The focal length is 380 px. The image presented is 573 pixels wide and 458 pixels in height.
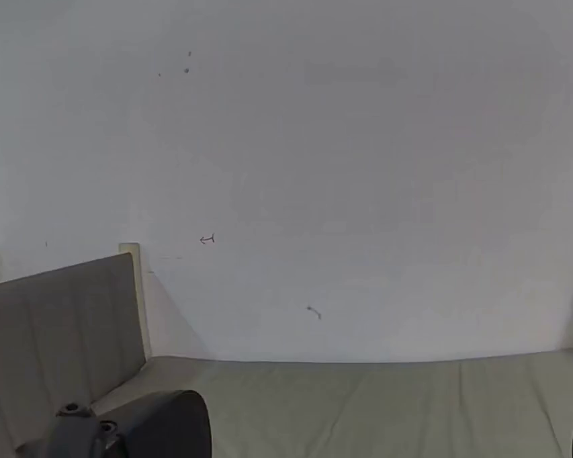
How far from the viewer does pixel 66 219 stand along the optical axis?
4.334ft

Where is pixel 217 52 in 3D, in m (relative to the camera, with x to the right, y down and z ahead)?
(-0.244, -0.559, 1.154)

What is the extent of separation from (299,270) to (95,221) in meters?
0.759

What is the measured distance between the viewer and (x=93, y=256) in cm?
130.2

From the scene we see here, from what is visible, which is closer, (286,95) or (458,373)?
(458,373)

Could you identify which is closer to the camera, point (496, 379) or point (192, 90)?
point (496, 379)

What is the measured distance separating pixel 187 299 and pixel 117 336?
0.259 meters

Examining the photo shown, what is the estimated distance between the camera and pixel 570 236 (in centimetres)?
94.5

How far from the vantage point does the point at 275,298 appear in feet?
3.819

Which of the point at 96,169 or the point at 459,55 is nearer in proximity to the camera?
the point at 459,55

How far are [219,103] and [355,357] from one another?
88.9cm

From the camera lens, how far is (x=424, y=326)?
3.510 ft

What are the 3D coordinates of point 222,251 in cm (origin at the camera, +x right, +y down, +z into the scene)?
(-20.0, 6.9, 119.0)

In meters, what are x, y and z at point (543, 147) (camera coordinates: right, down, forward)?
(0.756, -0.253, 0.945)

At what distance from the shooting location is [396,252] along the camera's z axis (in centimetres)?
107.4

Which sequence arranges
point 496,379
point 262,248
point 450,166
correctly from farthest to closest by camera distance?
1. point 262,248
2. point 450,166
3. point 496,379

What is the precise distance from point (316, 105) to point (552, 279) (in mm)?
907

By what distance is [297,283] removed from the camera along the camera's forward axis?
45.10 inches

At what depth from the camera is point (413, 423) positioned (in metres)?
0.739

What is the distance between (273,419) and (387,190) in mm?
687

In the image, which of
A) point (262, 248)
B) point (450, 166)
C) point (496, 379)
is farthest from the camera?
point (262, 248)

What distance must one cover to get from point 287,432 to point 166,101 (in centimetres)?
102.9

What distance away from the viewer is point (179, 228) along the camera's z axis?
1218mm
